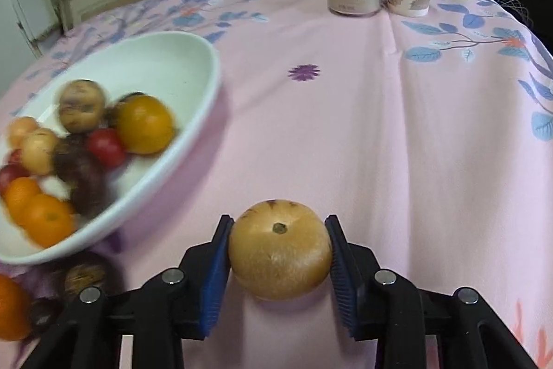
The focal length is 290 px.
the yellow fruit @ (x=279, y=241) how wide
Measure in inches. Number only. -> 1.4
I want to know how far the yellow fruit @ (x=279, y=241) is from the white plate @ (x=174, y=67). Measure in inches. Number only. -> 8.0
Given the white plate @ (x=174, y=67) and the yellow fruit @ (x=279, y=241), return the one closer to the camera. -> yellow fruit
